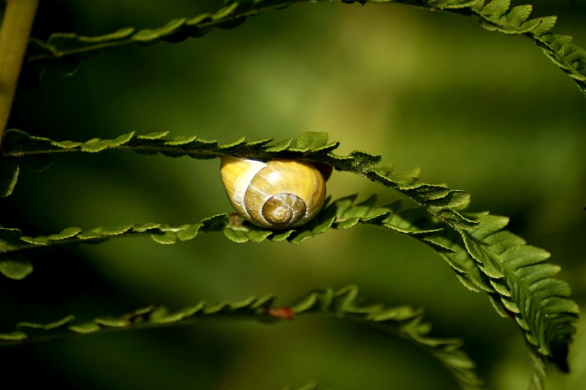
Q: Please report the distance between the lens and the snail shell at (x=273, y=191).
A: 14.9 cm
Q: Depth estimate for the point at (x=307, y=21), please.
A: 19.2 cm
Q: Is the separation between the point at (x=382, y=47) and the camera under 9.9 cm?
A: no
